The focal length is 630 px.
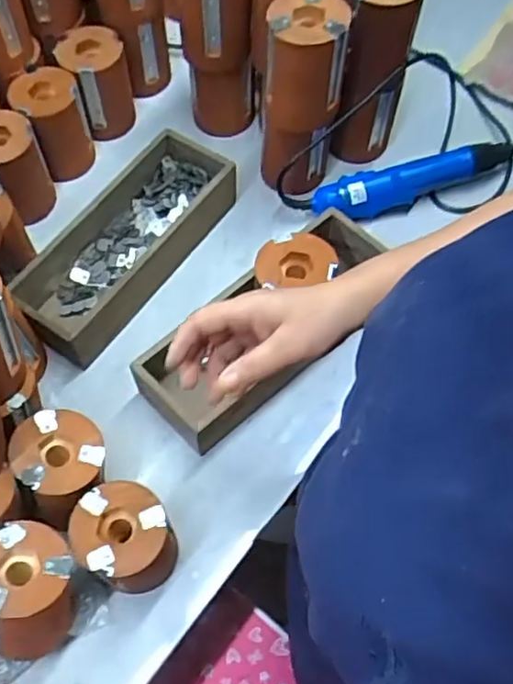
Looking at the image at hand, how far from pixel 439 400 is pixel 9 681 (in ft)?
1.520

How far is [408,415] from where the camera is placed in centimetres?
28.4

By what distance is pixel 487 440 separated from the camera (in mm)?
236

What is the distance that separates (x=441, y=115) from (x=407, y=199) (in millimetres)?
189

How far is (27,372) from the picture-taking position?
54.6cm

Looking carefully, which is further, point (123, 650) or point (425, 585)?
point (123, 650)

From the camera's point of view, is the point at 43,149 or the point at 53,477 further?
the point at 43,149

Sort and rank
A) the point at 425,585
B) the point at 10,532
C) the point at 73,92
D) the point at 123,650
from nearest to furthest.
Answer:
the point at 425,585, the point at 10,532, the point at 123,650, the point at 73,92

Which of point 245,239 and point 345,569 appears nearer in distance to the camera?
point 345,569

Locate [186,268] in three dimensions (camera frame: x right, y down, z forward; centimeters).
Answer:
(-8.2, -8.3, 73.9)

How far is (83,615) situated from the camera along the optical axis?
0.539 meters

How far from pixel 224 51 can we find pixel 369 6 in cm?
16.4

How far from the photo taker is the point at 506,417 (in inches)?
9.18

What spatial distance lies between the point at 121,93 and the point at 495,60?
49.8cm

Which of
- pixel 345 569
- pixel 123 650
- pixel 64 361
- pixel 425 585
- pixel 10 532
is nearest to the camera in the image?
pixel 425 585

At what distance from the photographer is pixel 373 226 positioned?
2.572ft

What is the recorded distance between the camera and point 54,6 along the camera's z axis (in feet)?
2.525

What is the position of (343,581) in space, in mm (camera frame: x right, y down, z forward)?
(39, 107, 273)

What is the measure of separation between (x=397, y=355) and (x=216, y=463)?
13.92 inches

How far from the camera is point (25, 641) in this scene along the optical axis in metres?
0.497

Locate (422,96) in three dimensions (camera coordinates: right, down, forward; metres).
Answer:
(0.215, -0.316, 0.884)

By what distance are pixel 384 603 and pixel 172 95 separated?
0.815 meters

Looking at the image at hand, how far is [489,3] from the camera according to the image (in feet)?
3.458
